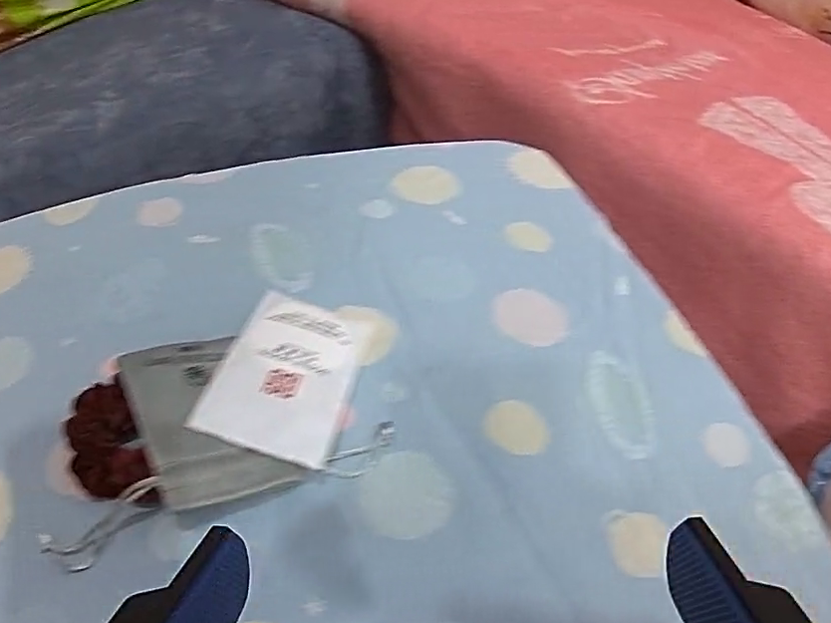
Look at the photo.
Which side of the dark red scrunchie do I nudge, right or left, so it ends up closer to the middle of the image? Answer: left
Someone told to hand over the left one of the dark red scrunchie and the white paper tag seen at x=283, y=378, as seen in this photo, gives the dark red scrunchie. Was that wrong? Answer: no
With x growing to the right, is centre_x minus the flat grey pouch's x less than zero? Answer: no
